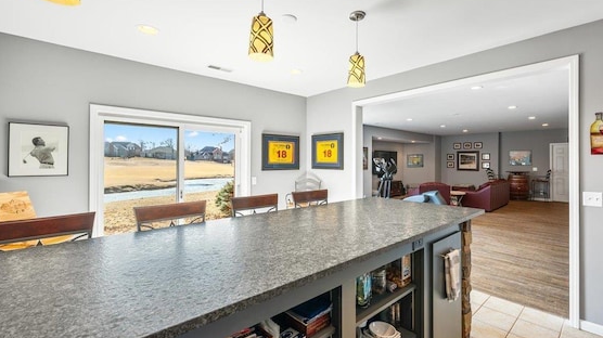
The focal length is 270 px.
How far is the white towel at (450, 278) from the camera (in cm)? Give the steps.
Edges: (451, 249), (452, 301)
True span ≈ 31.0 cm
Span in the image = √((452 - 451)² + (301 - 249)²) = 52 px
Depth = focal length · true span / span in the image = 270 · 31.0 / 52 = 161.0 cm
